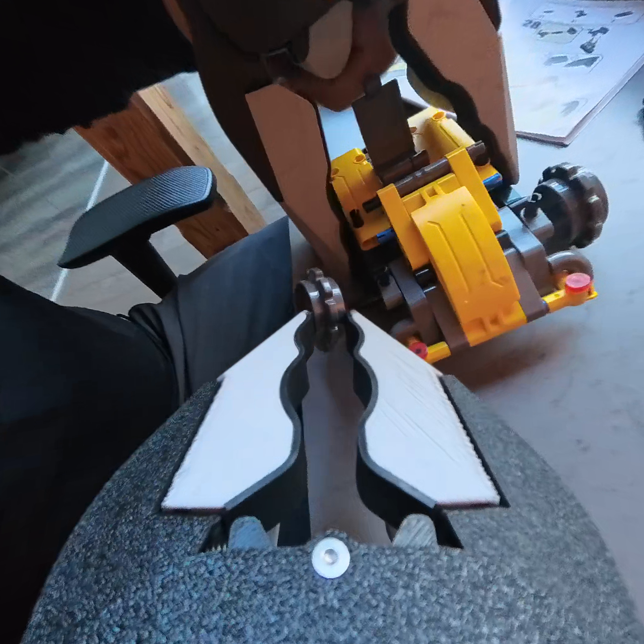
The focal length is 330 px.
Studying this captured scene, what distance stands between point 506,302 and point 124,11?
271mm

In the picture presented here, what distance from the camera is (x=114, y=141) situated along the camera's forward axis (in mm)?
823

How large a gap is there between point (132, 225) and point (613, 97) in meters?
0.442

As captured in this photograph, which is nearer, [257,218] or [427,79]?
[427,79]

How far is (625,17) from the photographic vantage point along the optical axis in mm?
223

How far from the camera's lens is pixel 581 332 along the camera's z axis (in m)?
0.142

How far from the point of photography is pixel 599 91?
20.2 centimetres

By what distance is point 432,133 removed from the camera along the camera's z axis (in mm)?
184

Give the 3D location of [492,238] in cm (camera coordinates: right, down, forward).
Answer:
(6.7, -3.2, 12.9)

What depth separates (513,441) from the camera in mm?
73

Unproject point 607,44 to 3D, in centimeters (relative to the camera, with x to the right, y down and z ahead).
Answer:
(18.2, -17.5, 21.8)

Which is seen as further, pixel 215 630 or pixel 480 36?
pixel 480 36

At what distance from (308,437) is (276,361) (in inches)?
3.18

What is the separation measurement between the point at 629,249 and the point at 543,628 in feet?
0.577

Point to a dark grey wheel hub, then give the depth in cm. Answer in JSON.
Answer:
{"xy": [320, 306], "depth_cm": 14.3}

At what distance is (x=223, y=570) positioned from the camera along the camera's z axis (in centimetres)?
4.7

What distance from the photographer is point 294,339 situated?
0.114 metres
